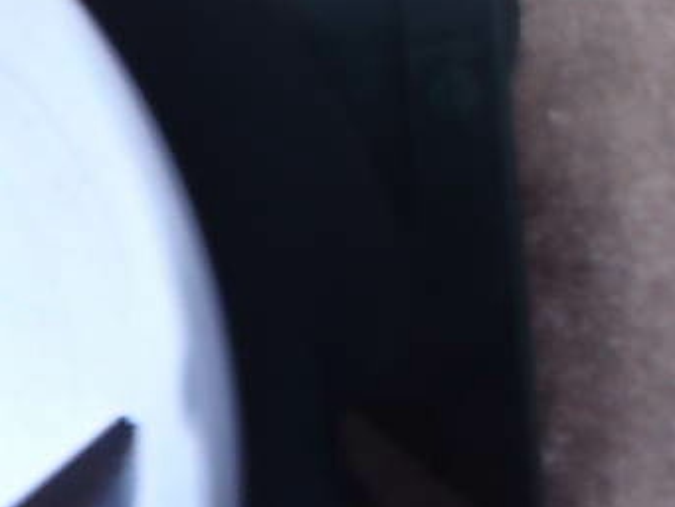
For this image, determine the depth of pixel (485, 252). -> 11.0 centimeters.
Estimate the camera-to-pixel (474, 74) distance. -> 10.8 centimeters.
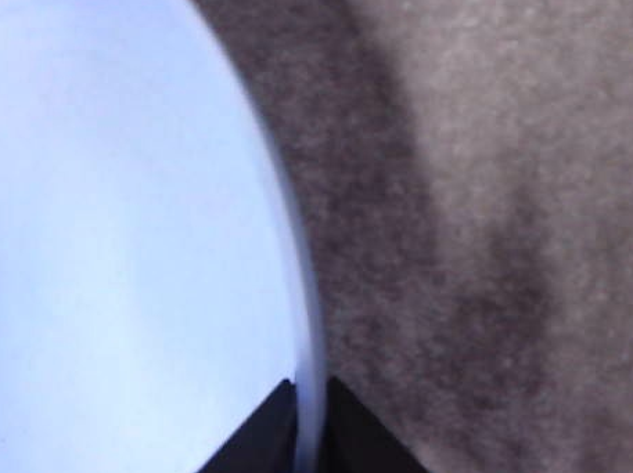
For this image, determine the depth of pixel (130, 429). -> 15.5 centimeters.
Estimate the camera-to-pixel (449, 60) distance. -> 11.2 centimeters.
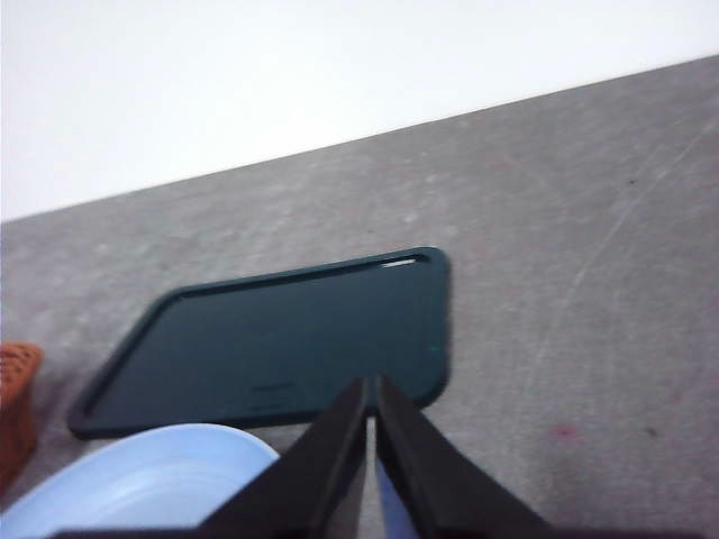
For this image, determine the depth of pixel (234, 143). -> 76.2 centimeters.
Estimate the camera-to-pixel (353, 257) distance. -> 44.0 centimeters.
